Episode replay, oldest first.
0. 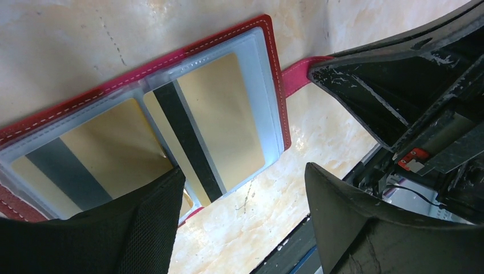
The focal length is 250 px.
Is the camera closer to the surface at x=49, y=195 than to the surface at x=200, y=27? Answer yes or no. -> Yes
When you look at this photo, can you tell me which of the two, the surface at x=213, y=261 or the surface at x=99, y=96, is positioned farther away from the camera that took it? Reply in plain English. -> Of the surface at x=213, y=261 and the surface at x=99, y=96, the one farther from the camera is the surface at x=213, y=261.
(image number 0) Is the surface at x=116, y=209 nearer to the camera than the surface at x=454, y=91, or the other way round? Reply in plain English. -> Of the two, the surface at x=454, y=91 and the surface at x=116, y=209, the one nearest the camera is the surface at x=116, y=209.
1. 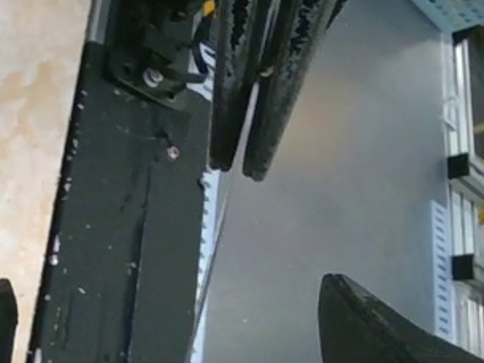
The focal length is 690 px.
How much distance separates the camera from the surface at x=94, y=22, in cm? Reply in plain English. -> The surface at x=94, y=22 has a depth from the camera of 45.8 centimeters.
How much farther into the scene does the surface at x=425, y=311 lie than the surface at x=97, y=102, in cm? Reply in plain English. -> Behind the surface at x=97, y=102, at a greater camera distance, sits the surface at x=425, y=311, by 28.1 centimeters.
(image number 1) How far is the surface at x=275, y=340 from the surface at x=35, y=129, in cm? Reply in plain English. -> The segment joining the surface at x=275, y=340 and the surface at x=35, y=129 has a length of 24.8 centimeters.
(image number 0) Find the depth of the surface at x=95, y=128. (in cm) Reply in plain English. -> The range from the camera to the surface at x=95, y=128 is 10.9 centimeters.
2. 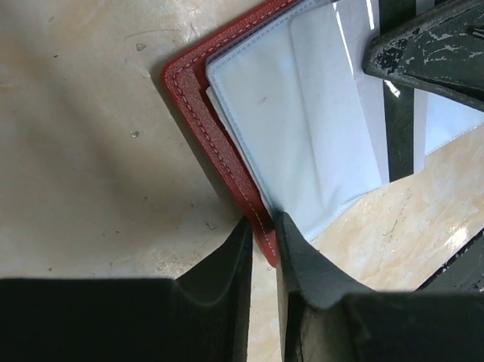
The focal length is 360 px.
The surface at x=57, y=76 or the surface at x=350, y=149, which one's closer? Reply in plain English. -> The nearer to the camera, of the surface at x=350, y=149 and the surface at x=57, y=76, is the surface at x=57, y=76.
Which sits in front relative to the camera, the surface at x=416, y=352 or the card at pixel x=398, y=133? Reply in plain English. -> Of the surface at x=416, y=352 and the card at pixel x=398, y=133, the shallower in depth is the surface at x=416, y=352.
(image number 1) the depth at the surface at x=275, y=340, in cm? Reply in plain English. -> The range from the camera to the surface at x=275, y=340 is 52.8 centimeters.
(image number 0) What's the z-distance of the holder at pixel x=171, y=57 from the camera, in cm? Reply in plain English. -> From where the picture was taken, the holder at pixel x=171, y=57 is about 12.4 centimeters away.
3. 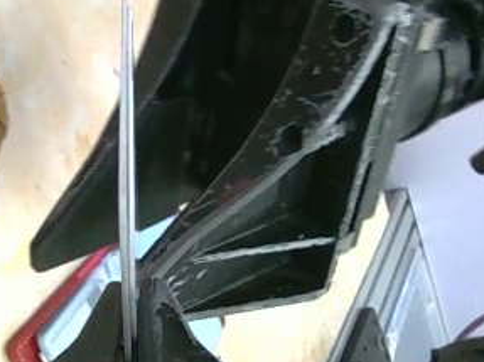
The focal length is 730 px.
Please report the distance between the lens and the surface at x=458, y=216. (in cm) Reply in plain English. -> The distance from the camera to the surface at x=458, y=216 is 87.3 centimeters.
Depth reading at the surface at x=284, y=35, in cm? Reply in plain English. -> The depth of the surface at x=284, y=35 is 23.0 centimeters.
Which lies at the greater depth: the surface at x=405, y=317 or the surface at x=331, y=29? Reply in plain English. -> Of the surface at x=405, y=317 and the surface at x=331, y=29, the one farther from the camera is the surface at x=405, y=317.
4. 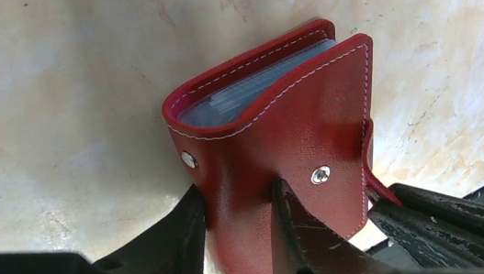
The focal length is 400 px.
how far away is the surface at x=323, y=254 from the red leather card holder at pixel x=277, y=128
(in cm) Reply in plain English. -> Going straight from the red leather card holder at pixel x=277, y=128 to the surface at x=323, y=254 covers 5.2 centimeters.
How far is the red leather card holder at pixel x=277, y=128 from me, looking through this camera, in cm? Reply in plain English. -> The range from the camera to the red leather card holder at pixel x=277, y=128 is 12.5 centimeters.
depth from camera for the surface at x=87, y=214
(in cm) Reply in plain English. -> The distance from the camera to the surface at x=87, y=214 is 13.0 centimeters.
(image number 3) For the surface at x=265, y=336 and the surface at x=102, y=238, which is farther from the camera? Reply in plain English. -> Of the two, the surface at x=265, y=336 and the surface at x=102, y=238, the farther is the surface at x=265, y=336.
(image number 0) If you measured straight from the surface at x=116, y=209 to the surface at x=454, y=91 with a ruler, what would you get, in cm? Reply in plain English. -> The surface at x=454, y=91 lies at a distance from the surface at x=116, y=209 of about 15.0 centimeters.
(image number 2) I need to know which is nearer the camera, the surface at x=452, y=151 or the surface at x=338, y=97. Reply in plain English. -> Of the surface at x=452, y=151 and the surface at x=338, y=97, the one in front from the camera's view is the surface at x=338, y=97.
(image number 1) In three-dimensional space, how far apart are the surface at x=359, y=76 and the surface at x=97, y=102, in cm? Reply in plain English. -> Measured point to point, the surface at x=359, y=76 and the surface at x=97, y=102 are 36.0 centimeters apart.
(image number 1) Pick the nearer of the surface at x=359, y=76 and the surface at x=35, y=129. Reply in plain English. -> Of the surface at x=35, y=129 and the surface at x=359, y=76, the one nearer the lens is the surface at x=35, y=129.
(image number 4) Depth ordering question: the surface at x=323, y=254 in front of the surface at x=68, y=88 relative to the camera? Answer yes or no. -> Yes
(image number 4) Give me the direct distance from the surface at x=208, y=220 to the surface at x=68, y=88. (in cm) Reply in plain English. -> The surface at x=68, y=88 lies at a distance from the surface at x=208, y=220 of about 6.4 centimeters.
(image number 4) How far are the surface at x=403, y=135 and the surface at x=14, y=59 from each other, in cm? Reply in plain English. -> distance from the surface at x=403, y=135 to the surface at x=14, y=59 is roughly 18.4 centimeters
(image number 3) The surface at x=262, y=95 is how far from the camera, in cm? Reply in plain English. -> Relative to the camera, the surface at x=262, y=95 sits at a depth of 24.0 centimeters.
